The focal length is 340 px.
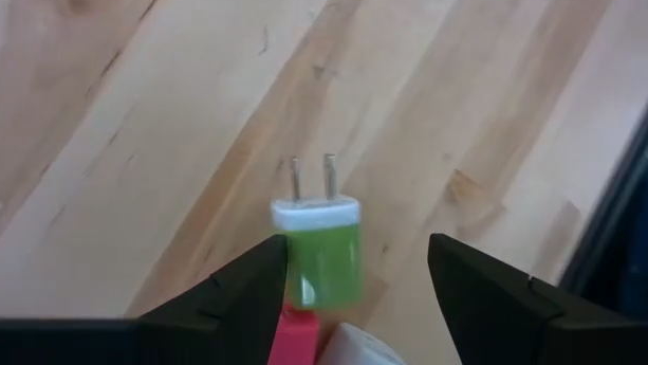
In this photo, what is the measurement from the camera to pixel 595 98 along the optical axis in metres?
0.182

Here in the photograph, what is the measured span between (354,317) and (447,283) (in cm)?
6.9

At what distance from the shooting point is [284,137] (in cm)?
13.2

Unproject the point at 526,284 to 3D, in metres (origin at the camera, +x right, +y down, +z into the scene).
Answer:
(0.042, 0.021, 0.069)

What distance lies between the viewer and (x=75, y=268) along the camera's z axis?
0.115 m

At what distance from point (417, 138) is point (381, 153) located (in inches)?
0.74

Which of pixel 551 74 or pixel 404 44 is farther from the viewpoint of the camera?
pixel 551 74

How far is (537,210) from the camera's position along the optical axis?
17.7 centimetres

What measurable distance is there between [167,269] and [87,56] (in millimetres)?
75

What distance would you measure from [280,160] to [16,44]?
0.087 m

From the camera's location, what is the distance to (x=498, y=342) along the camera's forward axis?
0.228 ft

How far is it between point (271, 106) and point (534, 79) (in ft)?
0.433

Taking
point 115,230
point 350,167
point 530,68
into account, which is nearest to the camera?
point 115,230

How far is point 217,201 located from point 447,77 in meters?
0.111

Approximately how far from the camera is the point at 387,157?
0.480 ft

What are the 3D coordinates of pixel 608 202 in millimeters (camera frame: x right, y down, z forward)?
(165, 12, 193)

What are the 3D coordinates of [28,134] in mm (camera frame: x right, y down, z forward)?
(-92, -15, 107)

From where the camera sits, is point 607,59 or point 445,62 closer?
point 445,62

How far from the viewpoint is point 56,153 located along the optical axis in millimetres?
110

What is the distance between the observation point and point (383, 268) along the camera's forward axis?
151 millimetres

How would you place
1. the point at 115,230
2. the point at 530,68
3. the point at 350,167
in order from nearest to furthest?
the point at 115,230 < the point at 350,167 < the point at 530,68

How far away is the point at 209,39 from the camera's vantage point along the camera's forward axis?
12.0 cm
